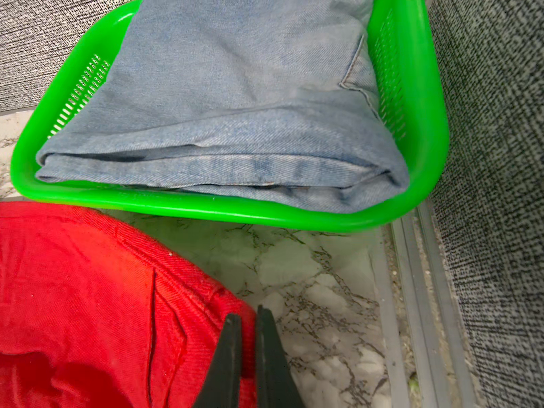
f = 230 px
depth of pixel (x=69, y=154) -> That's 142mm.
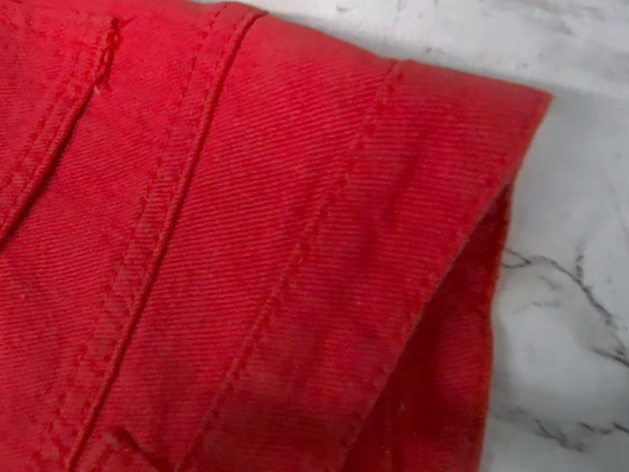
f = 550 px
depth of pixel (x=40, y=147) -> That's 147mm.
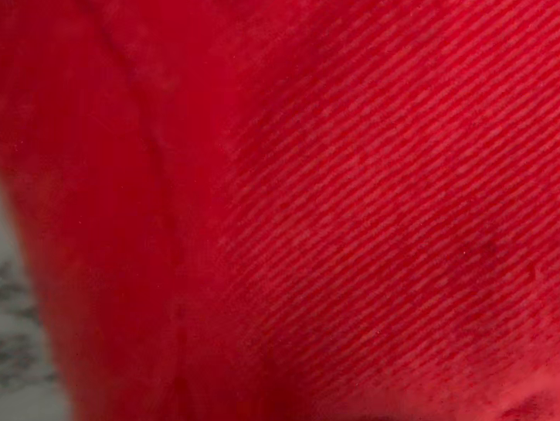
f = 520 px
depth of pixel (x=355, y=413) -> That's 88mm.
